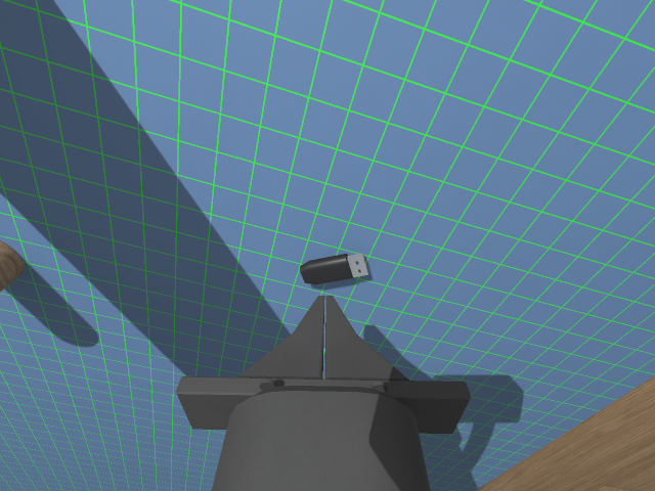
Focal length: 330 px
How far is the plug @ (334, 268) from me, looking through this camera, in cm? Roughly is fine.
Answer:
18
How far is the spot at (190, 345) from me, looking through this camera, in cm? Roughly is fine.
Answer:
25
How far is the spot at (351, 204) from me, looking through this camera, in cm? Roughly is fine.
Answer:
17
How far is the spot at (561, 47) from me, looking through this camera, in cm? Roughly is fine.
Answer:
13
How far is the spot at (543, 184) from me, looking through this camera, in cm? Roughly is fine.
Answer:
16
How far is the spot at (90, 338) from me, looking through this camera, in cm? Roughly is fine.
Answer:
25
